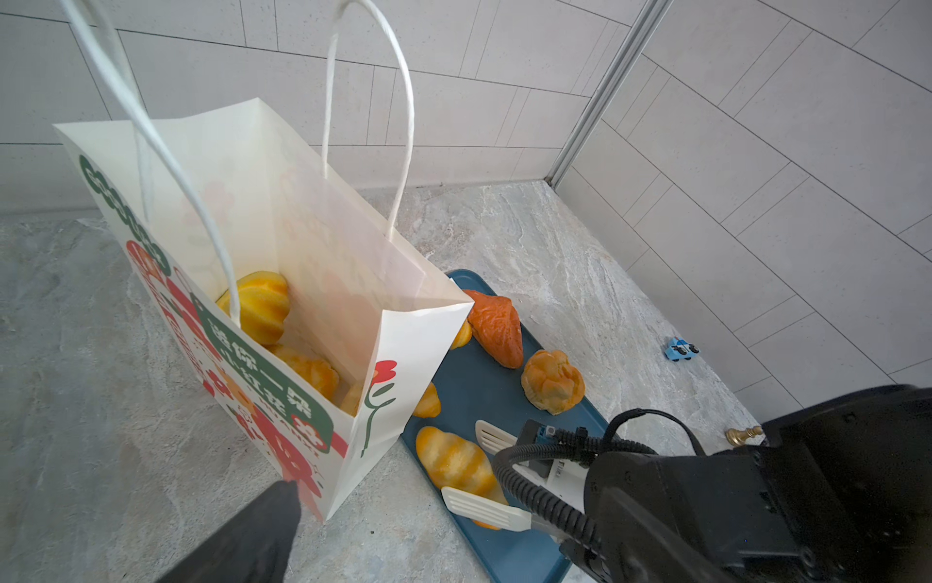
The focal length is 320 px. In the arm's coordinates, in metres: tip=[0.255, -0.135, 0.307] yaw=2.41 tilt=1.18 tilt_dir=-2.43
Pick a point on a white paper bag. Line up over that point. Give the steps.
White paper bag: at (282, 202)
Spot straight below the gripper: (353, 572)
Error right in the image ≈ -0.118 m
Error up in the image ≈ 0.226 m
Image right, in the arm's axes = (cos(yaw), sin(yaw)) = (cos(2.41), sin(2.41)) = (-0.744, 0.668)
Image up, in the arm's axes = (-sin(yaw), cos(yaw)) = (-0.668, -0.744)
Move = error right * image right + error up * image up = -0.118 * (-0.744, 0.668) + 0.226 * (-0.668, -0.744) = (-0.063, -0.247) m
New position = tip + move = (0.255, -0.135) + (-0.063, -0.247) = (0.192, -0.382) m
Distance to move = sqrt((-0.063)^2 + (-0.247)^2) = 0.255 m
Already lined up (within 0.02 m)? 0.255 >= 0.02, so no
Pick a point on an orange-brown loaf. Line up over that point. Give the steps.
Orange-brown loaf: at (496, 328)
Spot straight below the gripper: (353, 572)
Error right in the image ≈ 0.154 m
Error up in the image ≈ 0.266 m
Image right, in the arm's axes = (cos(yaw), sin(yaw)) = (cos(2.41), sin(2.41)) = (-0.744, 0.668)
Image up, in the arm's axes = (-sin(yaw), cos(yaw)) = (-0.668, -0.744)
Move = error right * image right + error up * image up = 0.154 * (-0.744, 0.668) + 0.266 * (-0.668, -0.744) = (-0.292, -0.095) m
New position = tip + move = (0.255, -0.135) + (-0.292, -0.095) = (-0.037, -0.230) m
Distance to move = sqrt((-0.292)^2 + (-0.095)^2) = 0.307 m
Already lined up (within 0.02 m)? 0.307 >= 0.02, so no
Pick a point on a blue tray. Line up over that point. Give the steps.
Blue tray: at (484, 373)
Spot straight below the gripper: (353, 572)
Error right in the image ≈ 0.148 m
Error up in the image ≈ 0.217 m
Image right, in the arm's axes = (cos(yaw), sin(yaw)) = (cos(2.41), sin(2.41)) = (-0.744, 0.668)
Image up, in the arm's axes = (-sin(yaw), cos(yaw)) = (-0.668, -0.744)
Move = error right * image right + error up * image up = 0.148 * (-0.744, 0.668) + 0.217 * (-0.668, -0.744) = (-0.255, -0.063) m
New position = tip + move = (0.255, -0.135) + (-0.255, -0.063) = (0.000, -0.198) m
Distance to move = sqrt((-0.255)^2 + (-0.063)^2) = 0.263 m
Already lined up (within 0.02 m)? 0.263 >= 0.02, so no
